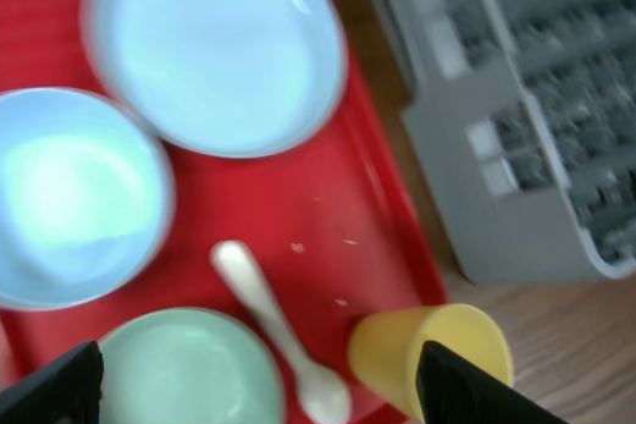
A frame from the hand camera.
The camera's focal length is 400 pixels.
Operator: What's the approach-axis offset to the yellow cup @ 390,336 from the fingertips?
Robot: 11.9 centimeters
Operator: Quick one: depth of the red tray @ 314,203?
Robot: 30.4 centimeters
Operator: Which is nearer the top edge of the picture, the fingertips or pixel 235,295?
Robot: pixel 235,295
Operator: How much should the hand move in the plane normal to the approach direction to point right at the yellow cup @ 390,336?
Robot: 7.9 centimeters to the right / 10.1 centimeters down
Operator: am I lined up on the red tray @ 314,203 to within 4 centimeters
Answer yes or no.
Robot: no
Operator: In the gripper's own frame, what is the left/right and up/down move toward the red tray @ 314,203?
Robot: 3.9 centimeters to the right / 5.0 centimeters down
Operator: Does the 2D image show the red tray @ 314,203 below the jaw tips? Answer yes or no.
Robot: no
